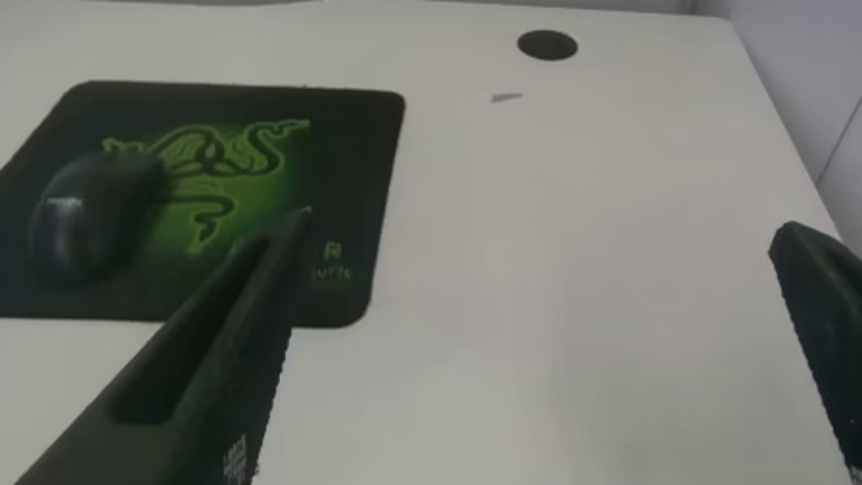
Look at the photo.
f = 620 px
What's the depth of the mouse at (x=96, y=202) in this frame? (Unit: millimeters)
about 383 mm
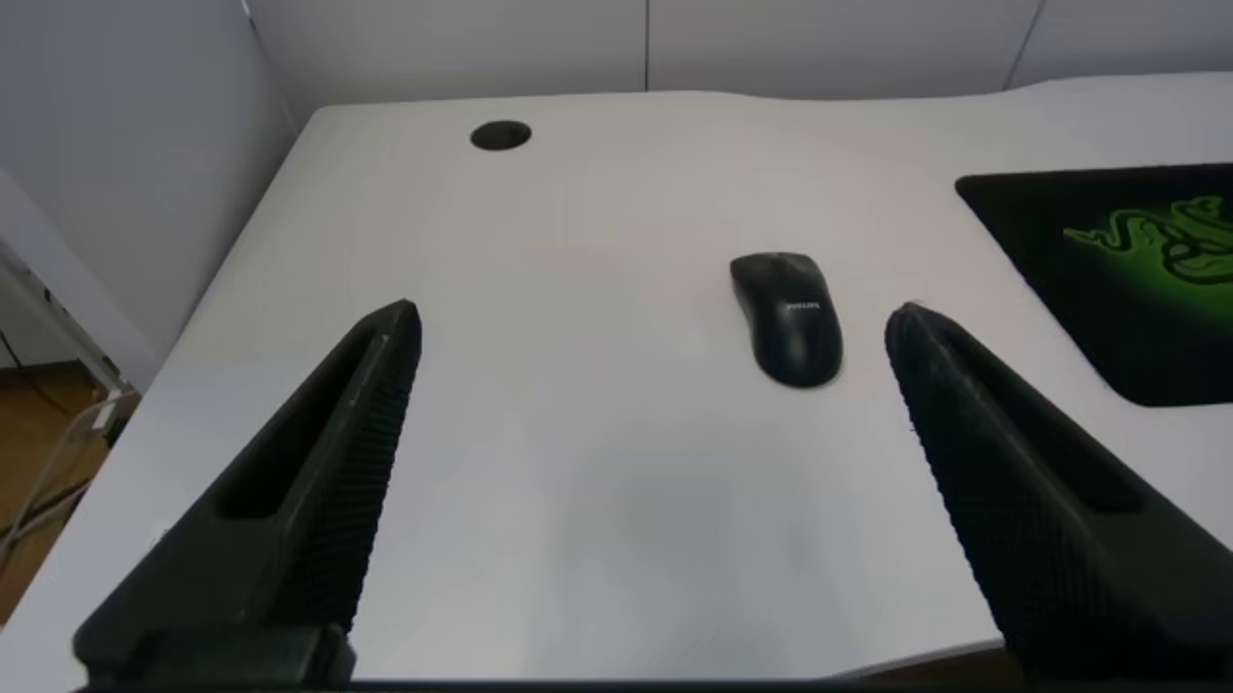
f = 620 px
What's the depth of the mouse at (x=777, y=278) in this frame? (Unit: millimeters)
about 402 mm
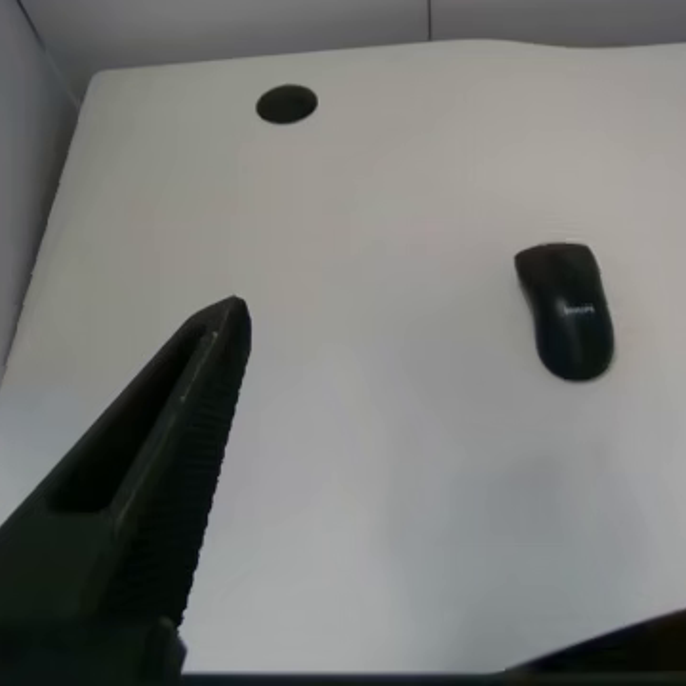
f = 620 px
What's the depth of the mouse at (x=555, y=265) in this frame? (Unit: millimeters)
about 445 mm
